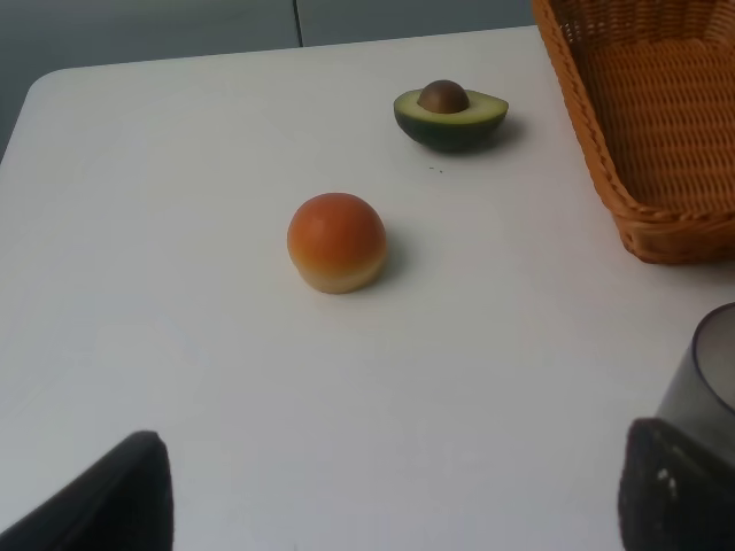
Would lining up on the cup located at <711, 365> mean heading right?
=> yes
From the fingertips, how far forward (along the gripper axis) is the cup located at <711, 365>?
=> around 19 cm
